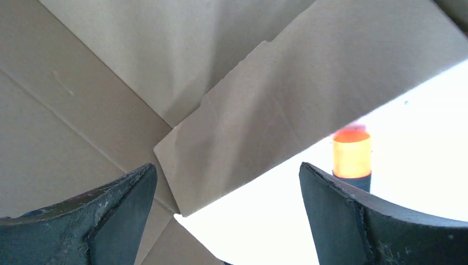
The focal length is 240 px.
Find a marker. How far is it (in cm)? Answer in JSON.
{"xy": [351, 138], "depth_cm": 17.4}
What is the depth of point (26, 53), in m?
0.157
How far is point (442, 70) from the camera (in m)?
0.091
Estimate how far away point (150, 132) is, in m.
0.201
